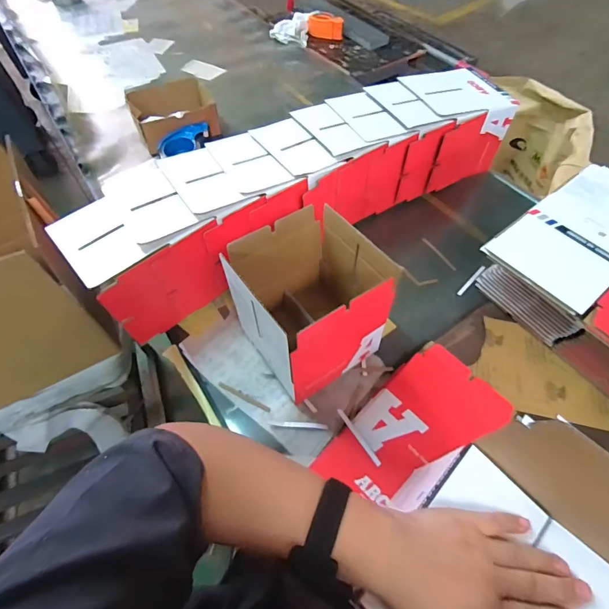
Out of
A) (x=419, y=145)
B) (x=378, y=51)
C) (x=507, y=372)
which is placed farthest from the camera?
(x=378, y=51)

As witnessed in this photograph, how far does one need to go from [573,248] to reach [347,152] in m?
0.407

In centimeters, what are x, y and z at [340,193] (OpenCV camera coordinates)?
(7.0, -21.2, 70.4)

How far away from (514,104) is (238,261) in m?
0.678

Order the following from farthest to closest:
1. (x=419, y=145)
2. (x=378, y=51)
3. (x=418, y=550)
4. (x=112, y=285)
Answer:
1. (x=378, y=51)
2. (x=419, y=145)
3. (x=112, y=285)
4. (x=418, y=550)

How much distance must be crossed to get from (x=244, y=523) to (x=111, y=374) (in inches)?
34.97

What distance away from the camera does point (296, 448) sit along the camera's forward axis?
1.911 ft

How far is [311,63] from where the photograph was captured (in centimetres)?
119.7

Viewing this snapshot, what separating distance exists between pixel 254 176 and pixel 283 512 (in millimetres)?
516

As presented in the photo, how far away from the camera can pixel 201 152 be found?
2.168 feet

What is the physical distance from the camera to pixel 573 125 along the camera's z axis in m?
1.081

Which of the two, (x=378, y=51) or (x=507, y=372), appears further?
(x=378, y=51)

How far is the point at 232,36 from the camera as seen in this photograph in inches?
50.30

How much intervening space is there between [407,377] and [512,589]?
0.324 m

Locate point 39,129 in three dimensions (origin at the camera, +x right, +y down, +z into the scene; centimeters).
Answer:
(-153.2, -101.4, 215.0)

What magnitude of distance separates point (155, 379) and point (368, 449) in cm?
107.3

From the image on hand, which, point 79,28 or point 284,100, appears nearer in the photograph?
point 284,100

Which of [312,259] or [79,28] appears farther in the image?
[79,28]

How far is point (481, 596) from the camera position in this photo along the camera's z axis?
292mm

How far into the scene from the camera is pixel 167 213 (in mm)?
584

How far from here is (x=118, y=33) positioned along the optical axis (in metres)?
1.310

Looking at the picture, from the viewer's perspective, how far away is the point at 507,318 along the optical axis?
69.5cm

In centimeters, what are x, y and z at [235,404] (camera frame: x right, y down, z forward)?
(-11.1, 16.0, 61.8)
